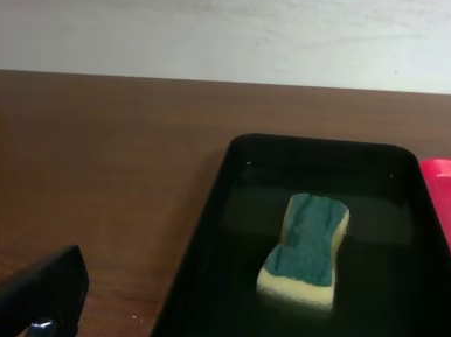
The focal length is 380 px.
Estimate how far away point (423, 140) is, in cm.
49.0
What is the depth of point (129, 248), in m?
0.316
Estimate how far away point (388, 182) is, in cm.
39.5
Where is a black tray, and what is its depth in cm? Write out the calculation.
Pixel: (395, 296)
Edge pixels: (194, 236), (443, 236)
Span in the image = 443 - 194 = 249 px
Real span ~ 19.2 cm
Depth = focal length * real span / span in the image = 380 * 19.2 / 249 = 29.3 cm
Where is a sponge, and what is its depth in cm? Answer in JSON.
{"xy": [296, 279], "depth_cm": 25.9}
